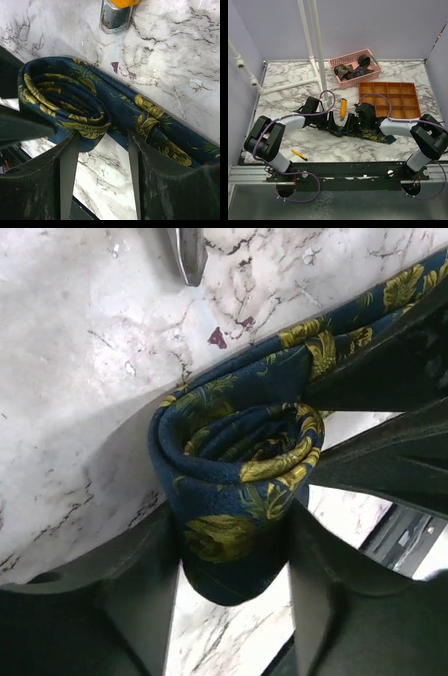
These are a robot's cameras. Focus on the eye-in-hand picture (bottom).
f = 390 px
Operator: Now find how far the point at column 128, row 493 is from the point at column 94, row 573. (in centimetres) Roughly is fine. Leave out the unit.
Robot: 7
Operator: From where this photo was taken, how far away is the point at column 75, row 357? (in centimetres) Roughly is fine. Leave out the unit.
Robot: 12
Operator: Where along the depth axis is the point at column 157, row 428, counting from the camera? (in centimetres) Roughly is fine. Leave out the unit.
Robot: 13
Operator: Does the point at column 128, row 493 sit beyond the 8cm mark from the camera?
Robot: yes
